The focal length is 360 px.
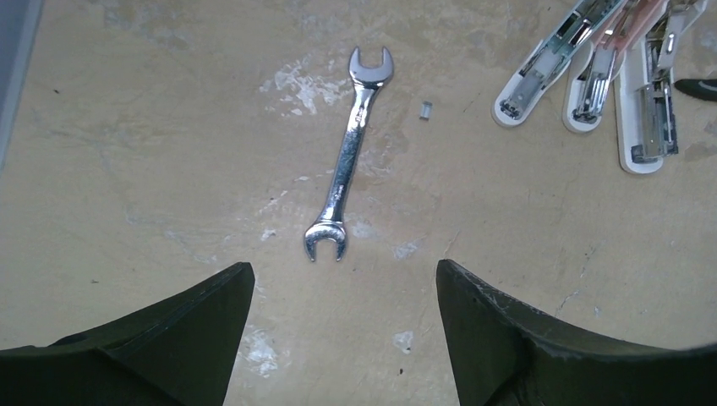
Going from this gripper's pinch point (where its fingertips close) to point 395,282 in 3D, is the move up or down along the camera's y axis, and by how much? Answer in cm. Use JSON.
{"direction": "down", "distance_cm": 3.4}

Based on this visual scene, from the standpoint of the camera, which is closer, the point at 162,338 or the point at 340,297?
the point at 162,338

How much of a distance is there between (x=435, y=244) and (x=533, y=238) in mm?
76

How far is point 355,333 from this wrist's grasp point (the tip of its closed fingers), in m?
0.149

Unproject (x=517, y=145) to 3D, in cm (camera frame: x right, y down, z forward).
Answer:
(12.1, -4.8, 28.5)

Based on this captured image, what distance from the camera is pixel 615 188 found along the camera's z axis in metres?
0.284

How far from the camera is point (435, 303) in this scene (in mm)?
280

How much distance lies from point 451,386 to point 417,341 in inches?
1.69

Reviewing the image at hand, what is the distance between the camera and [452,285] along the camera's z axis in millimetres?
122

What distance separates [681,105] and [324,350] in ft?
1.122

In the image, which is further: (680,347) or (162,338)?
(680,347)

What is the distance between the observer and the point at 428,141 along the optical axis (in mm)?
285

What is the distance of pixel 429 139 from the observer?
0.936 ft

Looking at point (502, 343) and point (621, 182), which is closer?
point (502, 343)

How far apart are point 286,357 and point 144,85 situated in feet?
0.791

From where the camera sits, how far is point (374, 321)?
0.279 meters

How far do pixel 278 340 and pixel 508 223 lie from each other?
199mm

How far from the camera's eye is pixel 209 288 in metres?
0.108

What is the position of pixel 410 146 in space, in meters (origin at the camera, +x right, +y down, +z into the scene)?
(0.036, -0.047, 0.285)

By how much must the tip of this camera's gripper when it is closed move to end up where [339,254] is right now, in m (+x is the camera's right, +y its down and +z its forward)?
(-0.011, 0.012, 0.131)

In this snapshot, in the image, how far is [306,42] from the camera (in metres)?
0.288

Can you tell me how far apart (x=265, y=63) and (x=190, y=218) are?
0.446 ft

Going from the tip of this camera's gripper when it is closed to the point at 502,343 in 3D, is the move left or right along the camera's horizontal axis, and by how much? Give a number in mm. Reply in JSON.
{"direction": "right", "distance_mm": 38}

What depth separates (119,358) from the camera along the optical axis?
66 mm

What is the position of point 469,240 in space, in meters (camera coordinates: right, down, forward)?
(0.082, 0.026, 0.282)
